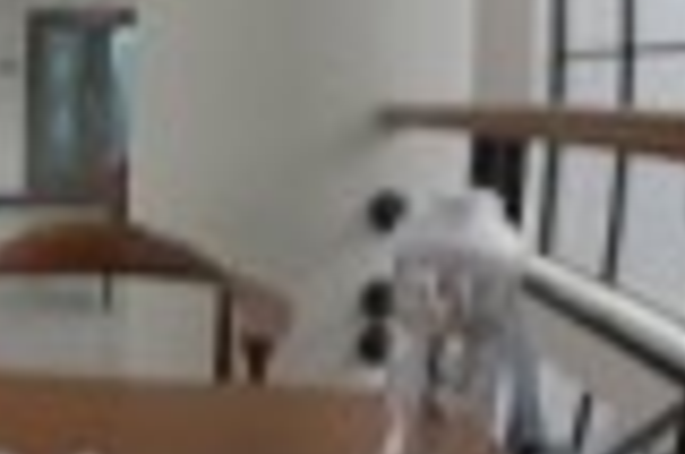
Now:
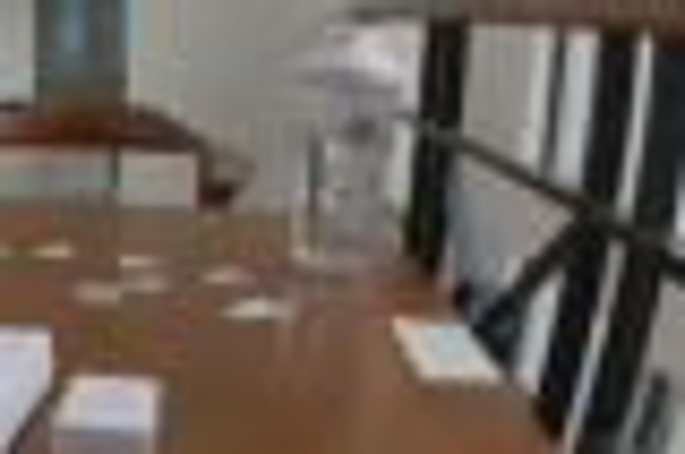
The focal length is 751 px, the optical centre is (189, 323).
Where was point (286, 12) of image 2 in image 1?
[305, 120]
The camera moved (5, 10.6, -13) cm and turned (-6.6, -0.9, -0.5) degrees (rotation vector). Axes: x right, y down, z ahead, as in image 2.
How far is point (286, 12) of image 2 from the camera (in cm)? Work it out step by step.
Match in image 1: (305, 120)
Lens distortion: too large to triangulate
Depth ≈ 152.6 cm
